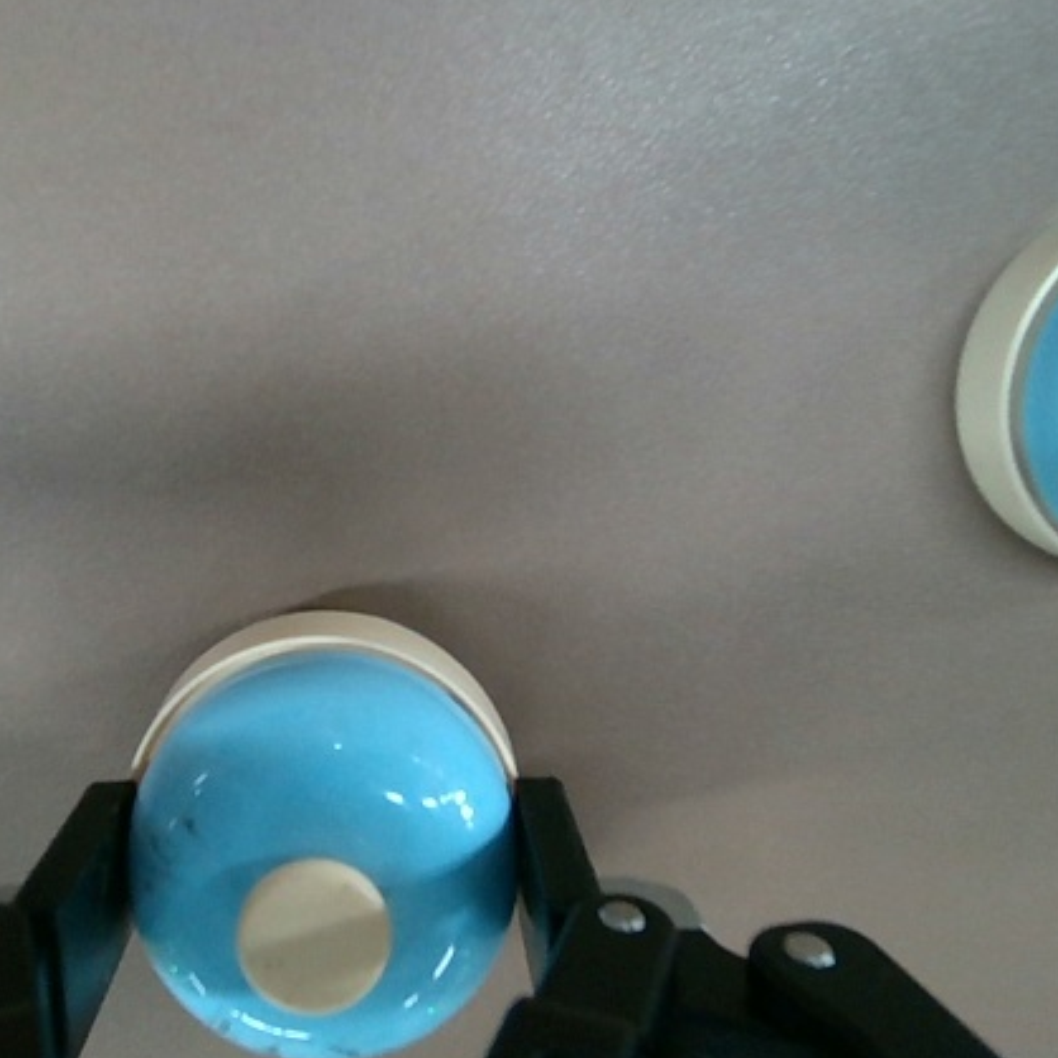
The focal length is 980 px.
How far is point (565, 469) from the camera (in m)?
0.165
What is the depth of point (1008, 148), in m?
0.153
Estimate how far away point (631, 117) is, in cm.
15.4
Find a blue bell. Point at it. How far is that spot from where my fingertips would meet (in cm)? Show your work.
Where the fingertips would meet: at (323, 821), depth ~ 16.4 cm
Blue bell: at (320, 874), depth ~ 12.0 cm
Forward = object depth - fingertip depth = 12.0 - 16.4 = -4.4 cm
Right of the fingertips ~ 0.2 cm
Down from the fingertips ~ -0.9 cm
Distance = sqrt(forward**2 + right**2 + down**2) = sqrt((-4.4)**2 + 0.2**2 + (-0.9)**2) = 4.5 cm
